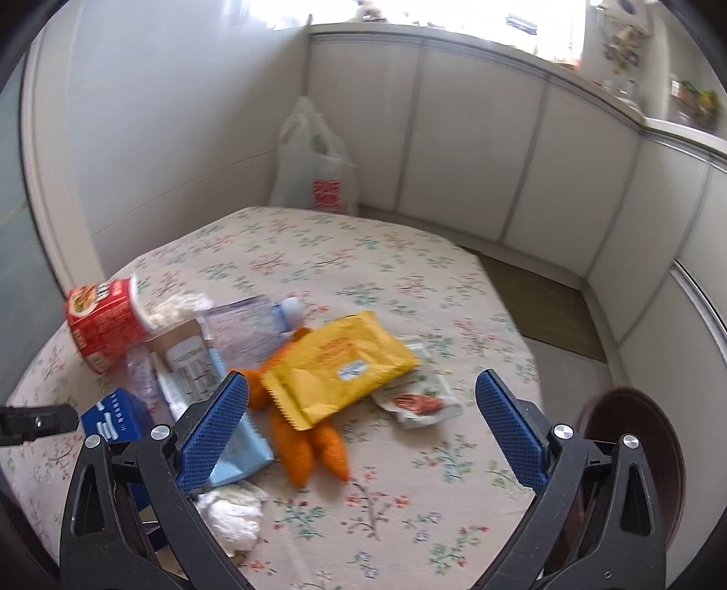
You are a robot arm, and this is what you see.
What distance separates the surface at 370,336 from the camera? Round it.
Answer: 26 cm.
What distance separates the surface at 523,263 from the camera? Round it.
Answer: 95 cm.
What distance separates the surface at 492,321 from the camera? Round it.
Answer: 34 cm.
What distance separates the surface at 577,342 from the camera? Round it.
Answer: 70 cm.
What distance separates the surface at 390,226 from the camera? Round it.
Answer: 51 cm.
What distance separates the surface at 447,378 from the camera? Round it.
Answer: 27 cm.
